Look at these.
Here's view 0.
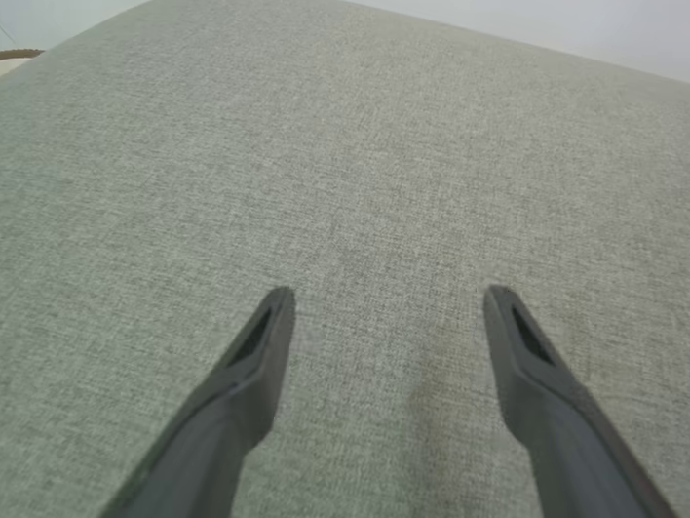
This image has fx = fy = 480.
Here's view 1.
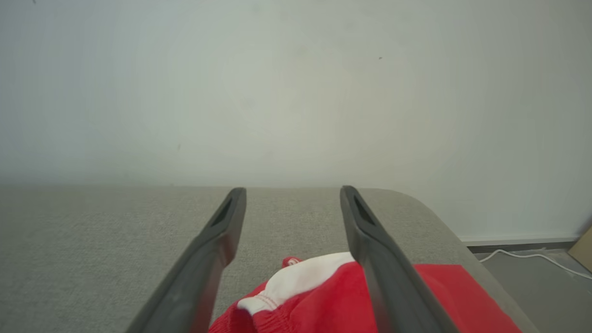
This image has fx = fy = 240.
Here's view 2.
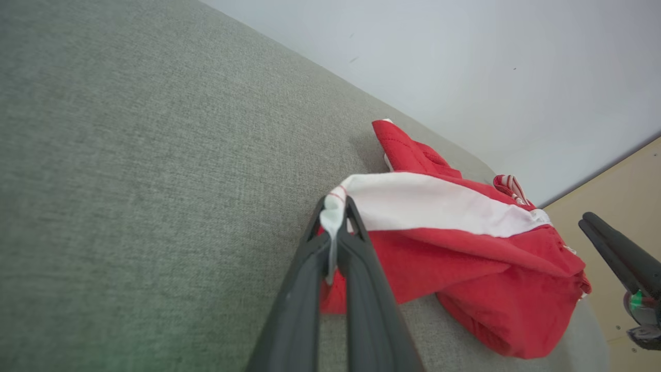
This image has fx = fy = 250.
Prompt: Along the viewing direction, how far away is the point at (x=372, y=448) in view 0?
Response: roughly 12.8 centimeters

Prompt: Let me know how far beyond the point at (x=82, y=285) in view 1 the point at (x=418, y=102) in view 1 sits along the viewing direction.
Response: roughly 18.7 centimeters

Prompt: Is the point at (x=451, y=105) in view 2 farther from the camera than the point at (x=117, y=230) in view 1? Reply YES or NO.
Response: YES

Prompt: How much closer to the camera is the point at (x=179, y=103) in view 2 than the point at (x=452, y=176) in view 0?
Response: 5.8 centimeters

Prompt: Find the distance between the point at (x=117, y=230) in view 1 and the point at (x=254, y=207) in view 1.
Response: roughly 14.0 centimeters

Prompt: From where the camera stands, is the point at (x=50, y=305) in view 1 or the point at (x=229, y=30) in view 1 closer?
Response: the point at (x=50, y=305) in view 1

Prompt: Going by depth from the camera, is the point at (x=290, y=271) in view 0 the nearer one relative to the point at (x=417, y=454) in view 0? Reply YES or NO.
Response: NO

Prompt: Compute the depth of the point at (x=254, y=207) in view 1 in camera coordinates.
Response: roughly 28.9 centimeters

